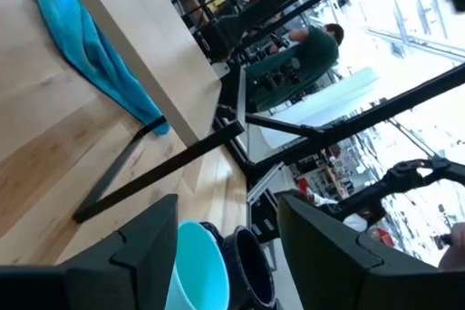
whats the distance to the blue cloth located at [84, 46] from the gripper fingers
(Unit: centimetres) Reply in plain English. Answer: Estimated at 39.1 cm.
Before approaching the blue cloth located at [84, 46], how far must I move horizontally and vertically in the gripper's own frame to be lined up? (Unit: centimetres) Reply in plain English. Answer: You'd move 18.2 cm left and 6.3 cm up.
